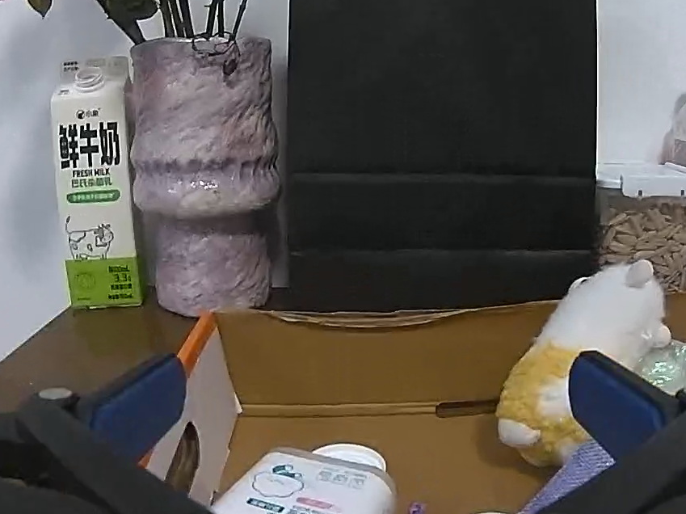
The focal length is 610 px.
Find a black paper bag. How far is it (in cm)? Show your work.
Position in the image: (439, 136)
Opposite edges: (288, 75), (595, 75)
Size in pixels = 595 - 288 = 307 px
Physical size: about 24.8 cm
Depth = focal length * physical size / size in pixels = 610 * 24.8 / 307 = 49.3 cm
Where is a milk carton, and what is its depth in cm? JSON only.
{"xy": [90, 117], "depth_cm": 49.3}
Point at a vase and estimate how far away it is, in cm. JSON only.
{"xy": [206, 179], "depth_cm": 47.5}
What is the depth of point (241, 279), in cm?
51.6
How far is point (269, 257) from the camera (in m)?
0.548
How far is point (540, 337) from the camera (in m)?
0.305
